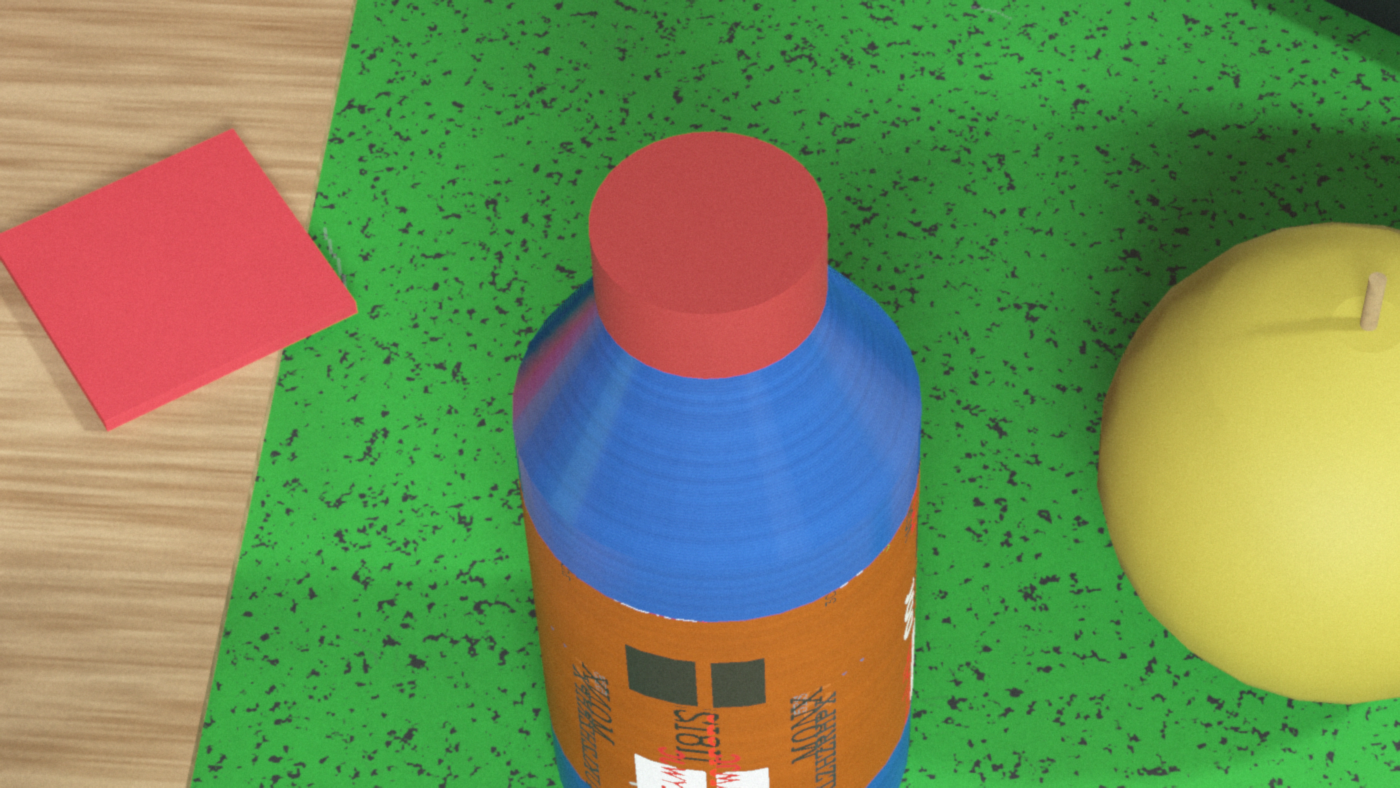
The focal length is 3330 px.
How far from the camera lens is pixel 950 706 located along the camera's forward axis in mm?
516

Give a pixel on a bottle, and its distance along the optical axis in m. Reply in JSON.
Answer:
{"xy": [721, 488], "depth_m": 0.426}

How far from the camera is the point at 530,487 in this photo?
0.443m

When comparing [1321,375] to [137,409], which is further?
[137,409]

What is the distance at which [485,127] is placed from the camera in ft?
1.944

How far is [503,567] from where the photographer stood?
1.755 feet

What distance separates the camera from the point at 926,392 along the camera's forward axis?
0.553m

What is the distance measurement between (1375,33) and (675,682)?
0.718ft

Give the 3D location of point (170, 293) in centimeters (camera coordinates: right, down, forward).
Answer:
(-9.0, -1.7, 56.4)

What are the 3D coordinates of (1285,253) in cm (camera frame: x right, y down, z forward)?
(8.6, -2.1, 48.8)

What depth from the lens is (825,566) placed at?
0.437m

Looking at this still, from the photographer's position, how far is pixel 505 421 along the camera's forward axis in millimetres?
553

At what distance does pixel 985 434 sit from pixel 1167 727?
62 mm

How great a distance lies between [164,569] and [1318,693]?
0.600 feet

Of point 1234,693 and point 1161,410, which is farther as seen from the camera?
point 1234,693

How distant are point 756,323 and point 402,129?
0.195 m

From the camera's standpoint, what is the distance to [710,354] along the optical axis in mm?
415
